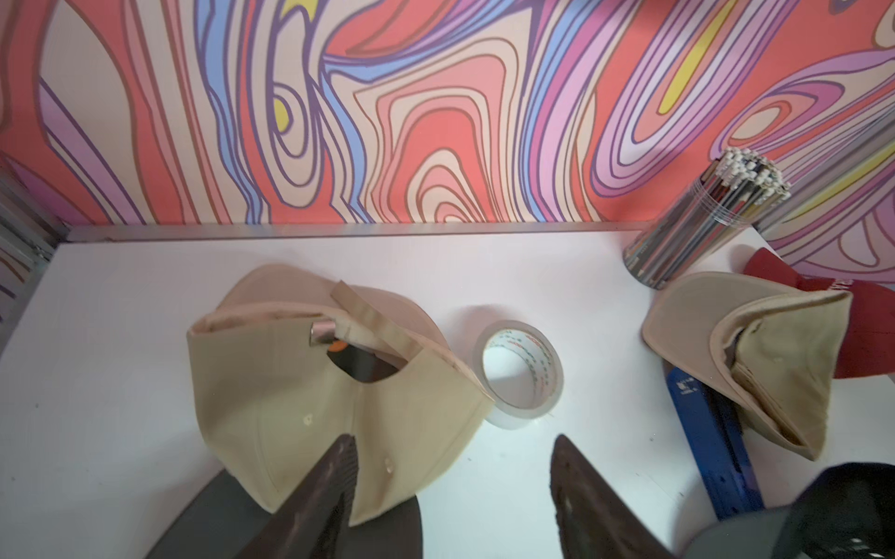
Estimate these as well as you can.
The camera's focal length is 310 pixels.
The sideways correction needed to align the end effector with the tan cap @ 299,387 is 119mm left.
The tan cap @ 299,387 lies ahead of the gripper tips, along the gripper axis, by 123mm.
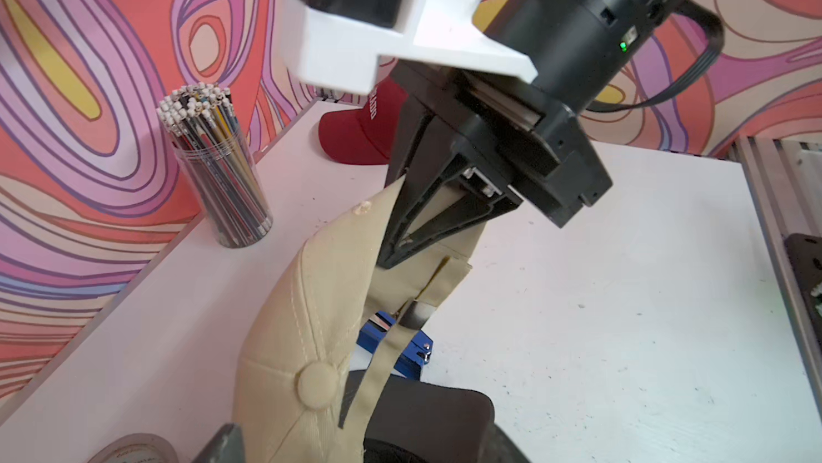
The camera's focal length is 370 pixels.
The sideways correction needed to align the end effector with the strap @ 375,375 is 13mm right.
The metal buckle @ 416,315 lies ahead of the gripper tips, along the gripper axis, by 127mm.
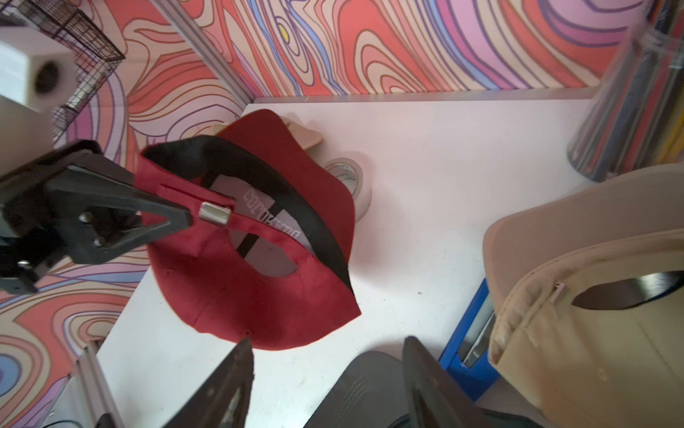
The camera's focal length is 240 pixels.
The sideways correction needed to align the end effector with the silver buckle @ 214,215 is 96mm left.
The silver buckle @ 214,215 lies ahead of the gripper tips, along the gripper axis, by 111mm.
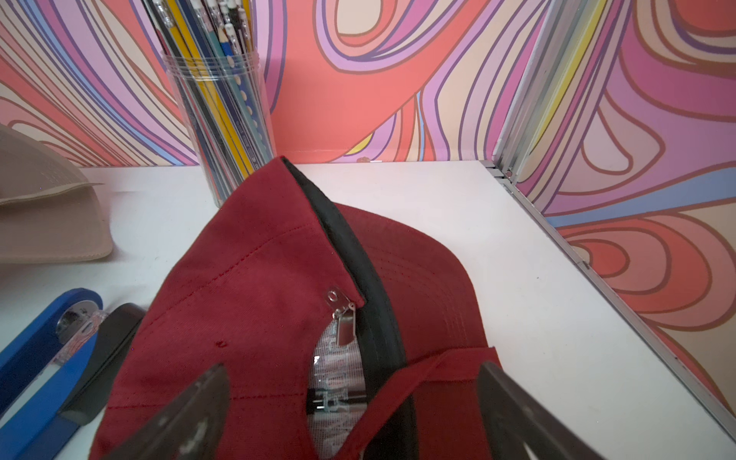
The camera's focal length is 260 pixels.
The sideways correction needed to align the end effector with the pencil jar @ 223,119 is 130mm left.
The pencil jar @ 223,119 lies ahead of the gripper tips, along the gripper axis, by 203mm.
